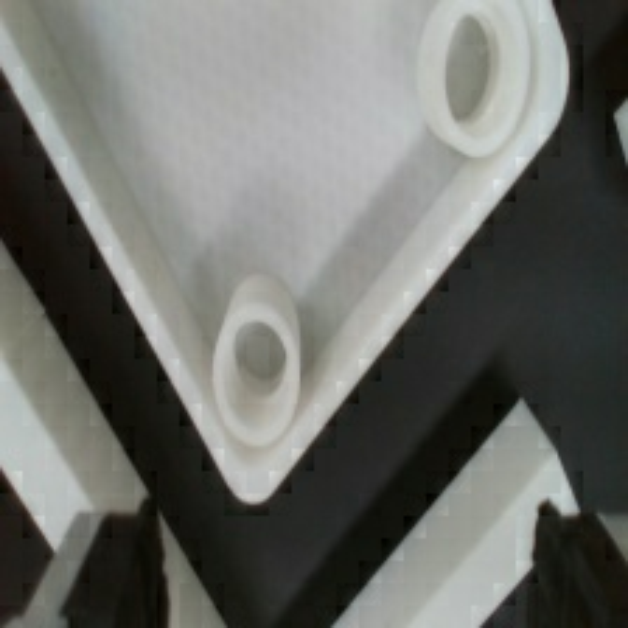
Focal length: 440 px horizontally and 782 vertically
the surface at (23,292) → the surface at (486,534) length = 7.9 in
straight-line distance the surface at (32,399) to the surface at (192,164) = 3.1 in
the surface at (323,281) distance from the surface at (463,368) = 2.7 in
